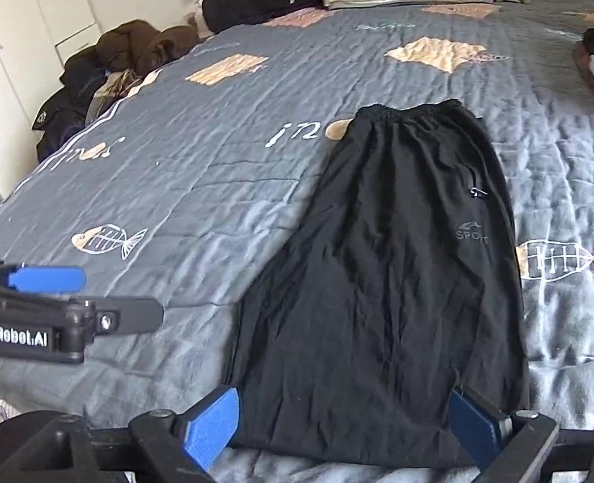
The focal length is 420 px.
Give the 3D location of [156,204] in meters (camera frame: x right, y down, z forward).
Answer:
(-0.205, -0.057, 0.593)

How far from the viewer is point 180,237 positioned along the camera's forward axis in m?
0.514

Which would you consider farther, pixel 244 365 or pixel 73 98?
pixel 73 98

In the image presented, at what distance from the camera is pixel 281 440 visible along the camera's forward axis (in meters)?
0.282

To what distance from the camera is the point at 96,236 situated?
57.2cm

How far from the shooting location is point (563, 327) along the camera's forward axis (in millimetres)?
294

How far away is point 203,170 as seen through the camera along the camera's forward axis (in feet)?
2.076

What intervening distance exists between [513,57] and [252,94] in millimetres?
562

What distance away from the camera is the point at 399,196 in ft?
1.436

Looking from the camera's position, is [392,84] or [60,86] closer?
[392,84]

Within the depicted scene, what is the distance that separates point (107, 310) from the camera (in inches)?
6.91

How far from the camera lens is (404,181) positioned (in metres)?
0.459

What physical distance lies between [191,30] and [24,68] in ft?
3.945

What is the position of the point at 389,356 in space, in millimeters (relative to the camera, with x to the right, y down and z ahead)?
(70, 88, 312)

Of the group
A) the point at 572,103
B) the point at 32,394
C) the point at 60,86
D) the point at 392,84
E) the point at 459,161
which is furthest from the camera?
the point at 60,86

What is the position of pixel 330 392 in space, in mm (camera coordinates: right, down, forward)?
(24, 112, 303)

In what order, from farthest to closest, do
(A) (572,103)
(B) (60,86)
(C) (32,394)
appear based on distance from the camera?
1. (B) (60,86)
2. (A) (572,103)
3. (C) (32,394)

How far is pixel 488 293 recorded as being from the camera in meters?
0.330

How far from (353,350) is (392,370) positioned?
0.038 metres

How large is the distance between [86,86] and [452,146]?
1.380 metres

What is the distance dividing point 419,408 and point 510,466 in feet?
0.746

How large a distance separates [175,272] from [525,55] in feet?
2.750
